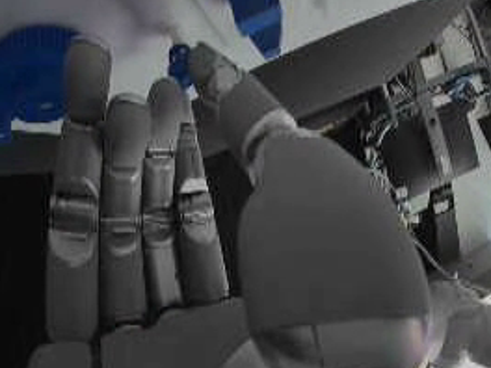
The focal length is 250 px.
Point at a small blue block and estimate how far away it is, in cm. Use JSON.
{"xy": [257, 4], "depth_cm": 10.0}
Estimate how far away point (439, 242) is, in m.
2.337
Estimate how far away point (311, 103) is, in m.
0.487
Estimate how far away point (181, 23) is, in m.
0.128
